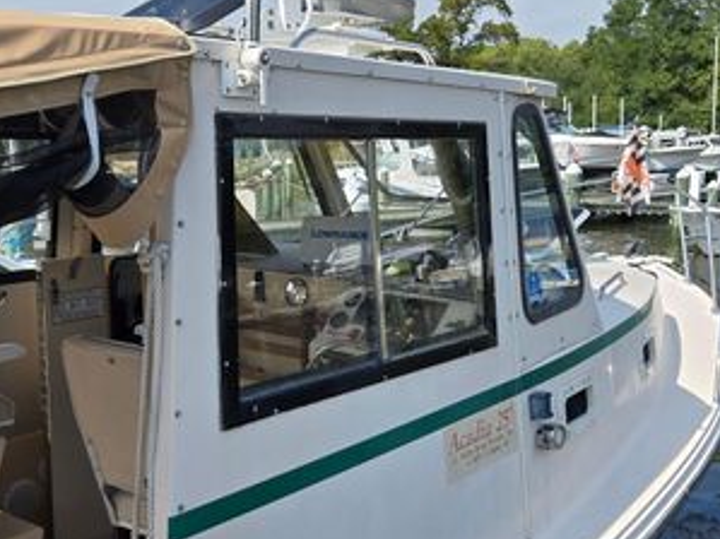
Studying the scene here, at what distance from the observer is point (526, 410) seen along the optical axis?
10.0ft

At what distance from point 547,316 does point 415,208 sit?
0.73 meters

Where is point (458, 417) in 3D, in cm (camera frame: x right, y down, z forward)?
(27, 41, 272)

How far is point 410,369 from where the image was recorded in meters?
2.53

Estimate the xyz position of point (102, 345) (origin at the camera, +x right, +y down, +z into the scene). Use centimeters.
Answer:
(-69, 20, 261)

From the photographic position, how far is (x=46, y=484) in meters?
3.56

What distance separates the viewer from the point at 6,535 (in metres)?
3.09

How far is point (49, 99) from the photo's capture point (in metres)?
1.70

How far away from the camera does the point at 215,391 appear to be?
1.98m

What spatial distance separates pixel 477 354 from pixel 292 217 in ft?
2.41

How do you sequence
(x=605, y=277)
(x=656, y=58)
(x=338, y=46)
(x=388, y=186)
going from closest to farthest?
(x=388, y=186) < (x=338, y=46) < (x=605, y=277) < (x=656, y=58)

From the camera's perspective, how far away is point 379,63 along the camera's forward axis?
2.43 meters

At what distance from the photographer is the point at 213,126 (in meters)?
2.00

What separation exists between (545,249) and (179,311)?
5.84 feet

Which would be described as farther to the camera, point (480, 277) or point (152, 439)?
point (480, 277)

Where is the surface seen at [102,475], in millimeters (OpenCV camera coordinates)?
(-718, 574, 2693)

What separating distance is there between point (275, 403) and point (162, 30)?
31.8 inches

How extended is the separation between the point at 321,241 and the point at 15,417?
5.35ft

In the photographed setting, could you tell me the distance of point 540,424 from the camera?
3.11 metres

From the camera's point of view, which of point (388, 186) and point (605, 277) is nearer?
point (388, 186)

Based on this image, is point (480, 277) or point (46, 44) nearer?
point (46, 44)

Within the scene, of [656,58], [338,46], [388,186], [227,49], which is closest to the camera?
[227,49]

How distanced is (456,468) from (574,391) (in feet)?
2.89
